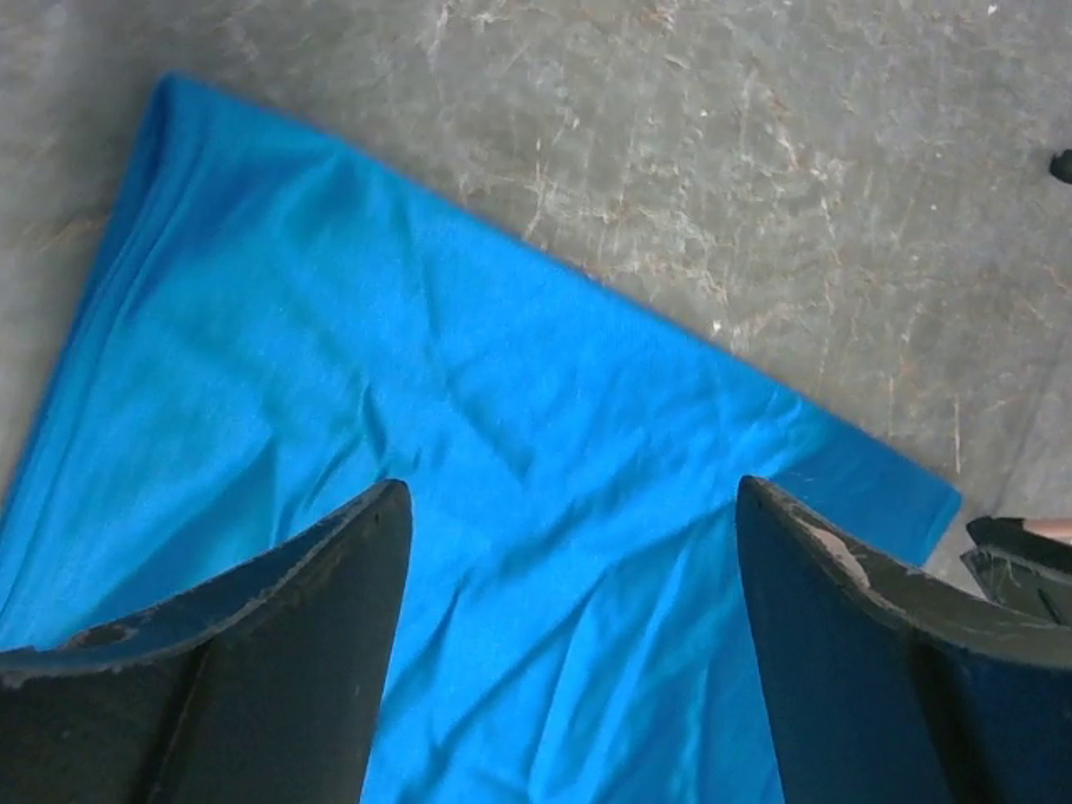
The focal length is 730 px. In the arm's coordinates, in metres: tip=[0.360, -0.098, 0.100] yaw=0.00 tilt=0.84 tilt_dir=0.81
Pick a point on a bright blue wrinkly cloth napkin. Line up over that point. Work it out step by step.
Bright blue wrinkly cloth napkin: pixel (329, 342)
Where the gripper would land: (392, 397)
Offset right in the picture ~ -0.018 m
Offset up in the picture ~ 0.019 m
Picture right, in the arm's axes = (cos(yaw), sin(yaw)) = (cos(0.00), sin(0.00)) = (1.000, 0.000)
Picture up, in the arm's axes = (-sin(yaw), cos(yaw)) = (0.000, 1.000)
Move = offset right * picture right + offset up * picture up = -0.018 * (1.000, 0.000) + 0.019 * (0.000, 1.000) = (-0.018, 0.019) m
Goal = tip + move = (0.360, -0.098) + (-0.018, 0.019) = (0.342, -0.079) m
Distance to move = sqrt((-0.018)**2 + 0.019**2) = 0.026 m
Lined up to begin with (within 0.02 m)? 0.026 >= 0.02, so no
